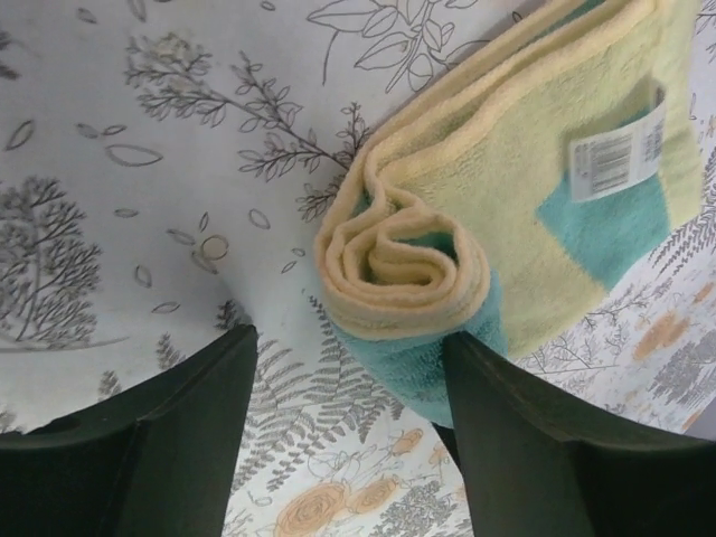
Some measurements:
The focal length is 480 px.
Quick one: depth of the surface at (311,280) (inches)?
Answer: I'd say 6.1 in.
I'm trying to figure out how much farther back the surface at (341,91) is than the surface at (162,27). Any idea (inches)?
Answer: About 1.1 in.
At what distance from the camera does the surface at (74,322) appear (inches)?
Answer: Close to 4.7 in.
